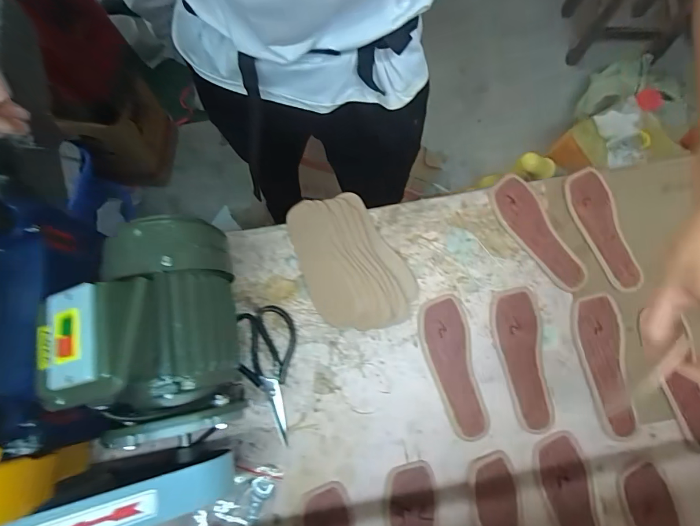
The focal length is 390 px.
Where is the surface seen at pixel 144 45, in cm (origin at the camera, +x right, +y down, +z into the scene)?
(-72.3, -76.4, 136.2)

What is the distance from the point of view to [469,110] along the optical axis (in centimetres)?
139.8

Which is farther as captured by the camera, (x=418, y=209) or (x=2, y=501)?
(x=418, y=209)

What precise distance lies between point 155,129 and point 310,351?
1.057 metres

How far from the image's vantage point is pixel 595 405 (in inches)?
20.84

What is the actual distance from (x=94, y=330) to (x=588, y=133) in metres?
1.136

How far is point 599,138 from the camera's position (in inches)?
38.92

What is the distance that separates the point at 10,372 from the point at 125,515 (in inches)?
7.20

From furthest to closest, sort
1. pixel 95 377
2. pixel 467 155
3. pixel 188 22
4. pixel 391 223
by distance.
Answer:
1. pixel 467 155
2. pixel 391 223
3. pixel 188 22
4. pixel 95 377

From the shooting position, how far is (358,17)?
0.413m

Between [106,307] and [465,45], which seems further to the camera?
[465,45]

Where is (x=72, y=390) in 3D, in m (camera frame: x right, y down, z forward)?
(-0.244, 0.112, 0.341)

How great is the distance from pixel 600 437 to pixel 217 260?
1.834 feet

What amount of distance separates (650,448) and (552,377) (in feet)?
0.489

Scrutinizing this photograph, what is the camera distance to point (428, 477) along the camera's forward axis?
517 millimetres

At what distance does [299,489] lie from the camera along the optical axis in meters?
0.515

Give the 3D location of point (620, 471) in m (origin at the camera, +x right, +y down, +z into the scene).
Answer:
(0.357, 0.276, 0.512)

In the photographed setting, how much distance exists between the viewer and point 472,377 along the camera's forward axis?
54.4 centimetres

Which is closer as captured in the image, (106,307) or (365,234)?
(106,307)

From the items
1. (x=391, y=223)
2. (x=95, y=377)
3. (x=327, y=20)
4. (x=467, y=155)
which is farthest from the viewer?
(x=467, y=155)

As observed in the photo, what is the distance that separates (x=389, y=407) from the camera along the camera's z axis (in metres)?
0.548

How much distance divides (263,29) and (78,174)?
84.9cm

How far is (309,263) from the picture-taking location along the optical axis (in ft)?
1.920
